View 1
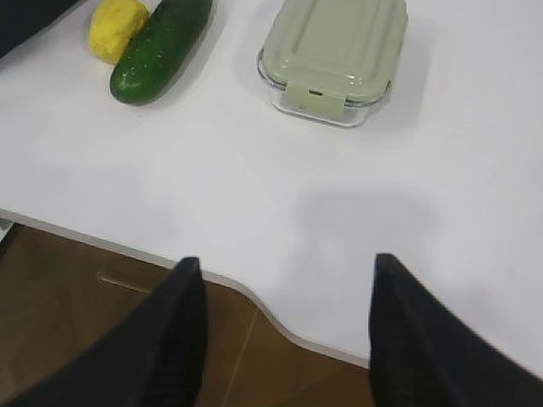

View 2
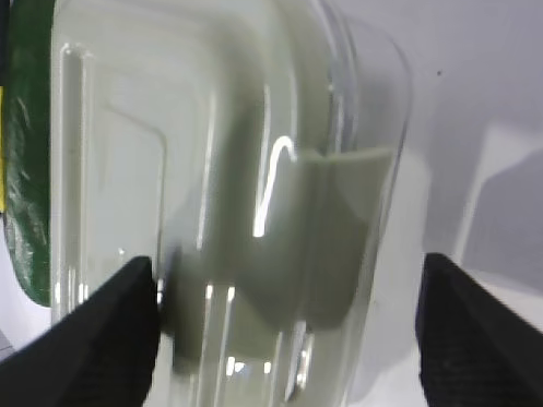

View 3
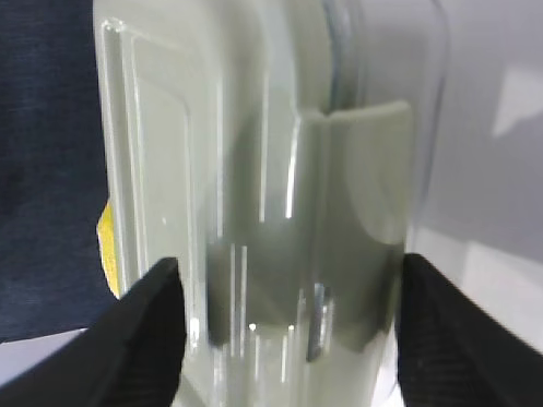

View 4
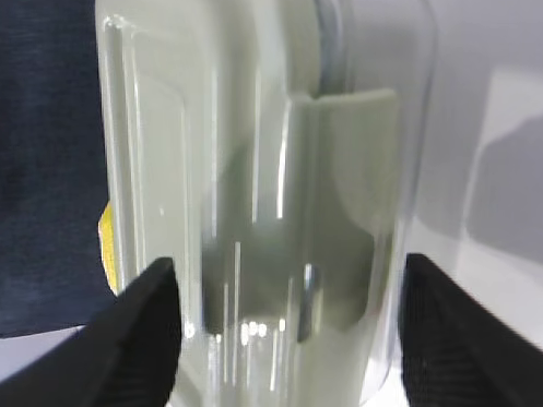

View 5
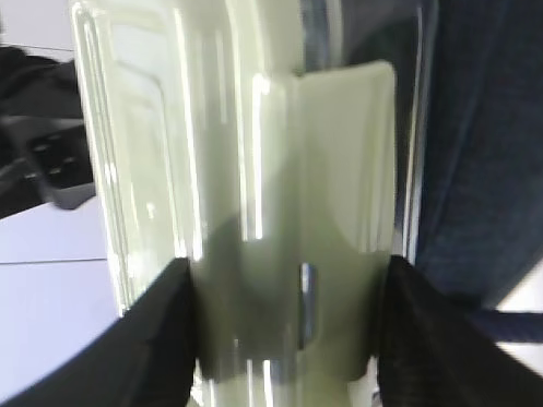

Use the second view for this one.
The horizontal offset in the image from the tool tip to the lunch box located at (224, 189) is one centimetre to the left.
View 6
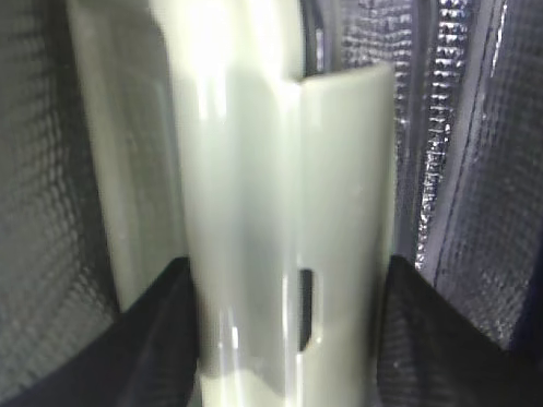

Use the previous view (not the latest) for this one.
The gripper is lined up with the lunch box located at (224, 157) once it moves one centimetre to the left and four centimetres up.
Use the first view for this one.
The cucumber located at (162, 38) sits forty-five centimetres from the camera.
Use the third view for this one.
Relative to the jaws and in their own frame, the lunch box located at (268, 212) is zero centimetres to the left, three centimetres up and one centimetre back.
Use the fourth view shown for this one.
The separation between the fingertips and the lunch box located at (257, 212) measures three centimetres.
